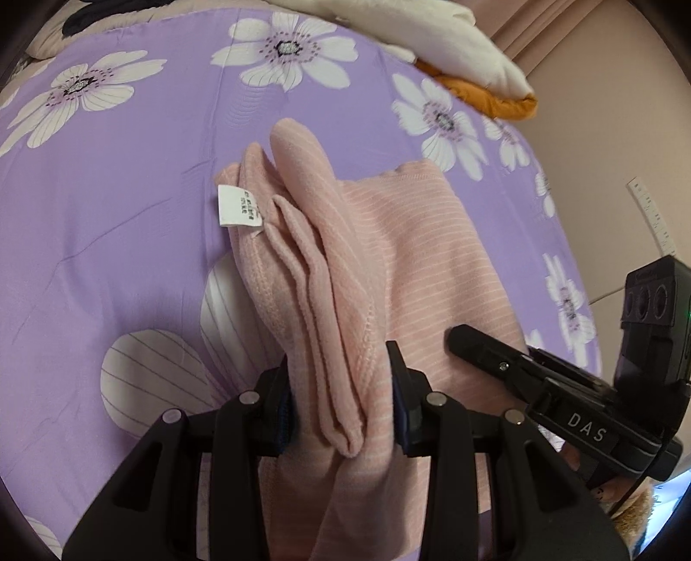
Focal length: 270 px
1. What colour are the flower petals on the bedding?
White
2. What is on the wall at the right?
A white power outlet strip
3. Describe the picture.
A black gripper holds a pink striped cloth over a purple floral bed sheet, with other bedding piled at the back and another black device at the right.
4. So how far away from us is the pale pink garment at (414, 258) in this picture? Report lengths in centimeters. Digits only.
16.1
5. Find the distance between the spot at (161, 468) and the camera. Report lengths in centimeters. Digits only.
4.2
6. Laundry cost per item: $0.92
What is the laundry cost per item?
The laundry cost is $0.92 per item.
